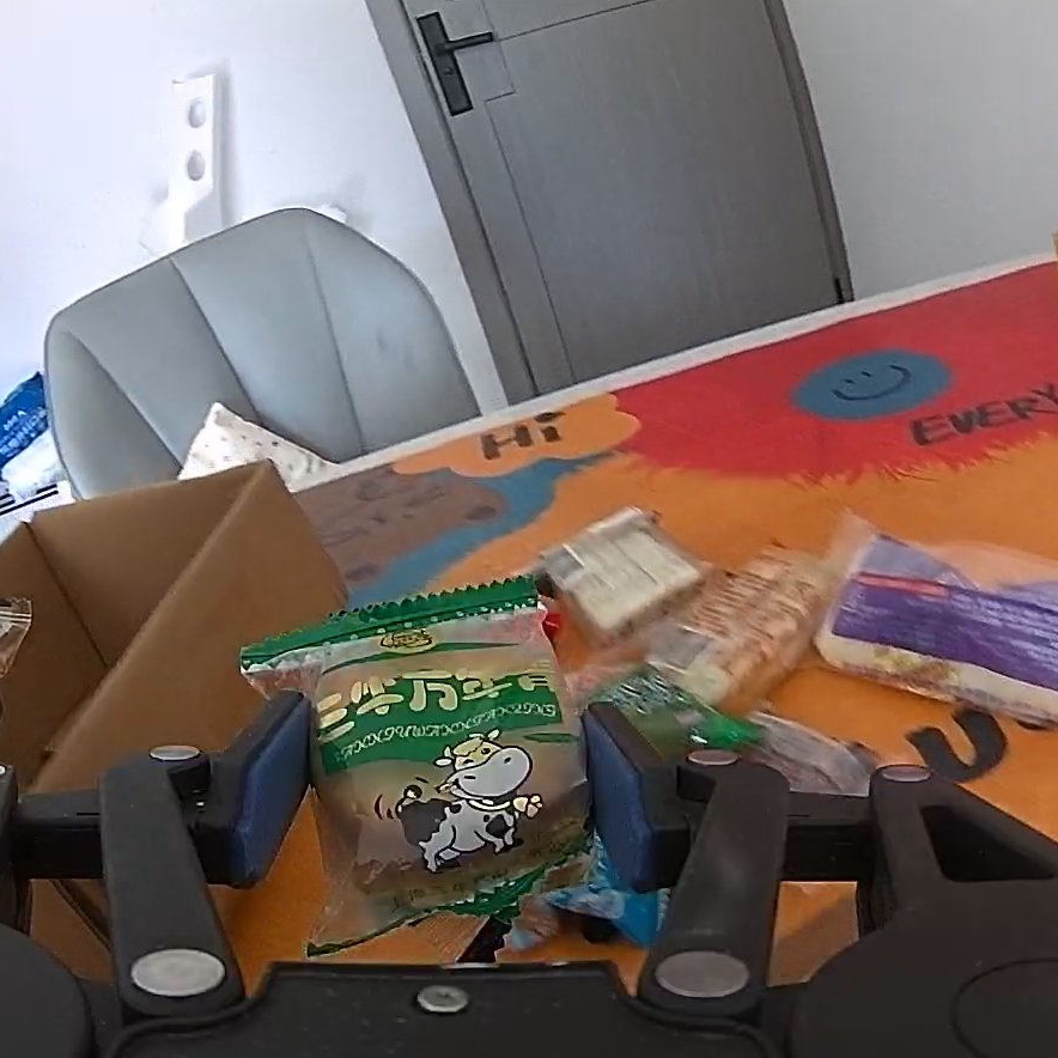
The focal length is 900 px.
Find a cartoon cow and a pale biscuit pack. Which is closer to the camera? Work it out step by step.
Cartoon cow: at (462, 762), depth: about 11.8 cm
Pale biscuit pack: at (621, 569), depth: about 34.5 cm
Depths: 11.8 < 34.5
Closer to the camera: cartoon cow
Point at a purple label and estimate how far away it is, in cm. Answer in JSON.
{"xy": [1004, 634], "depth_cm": 22.8}
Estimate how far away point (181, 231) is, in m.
1.794
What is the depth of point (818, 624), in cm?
28.9
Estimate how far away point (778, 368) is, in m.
0.526
